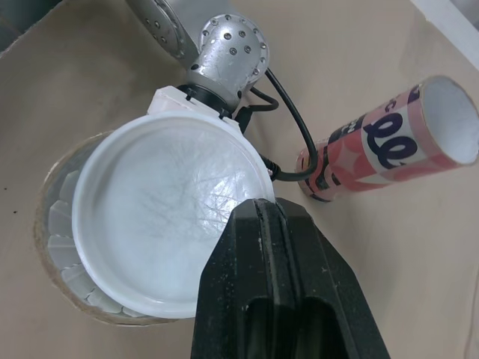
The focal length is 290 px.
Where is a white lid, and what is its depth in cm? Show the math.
Pixel: (160, 187)
Edge pixels: (104, 291), (221, 121)
Span in the image = sqrt((221 - 104)**2 + (291 - 121)**2) = 206 px
Real span ~ 6.9 cm
Depth = focal length * real span / span in the image = 290 * 6.9 / 206 = 9.7 cm
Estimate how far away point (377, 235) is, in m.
0.327
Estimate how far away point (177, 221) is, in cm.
10.8
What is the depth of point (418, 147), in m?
0.191
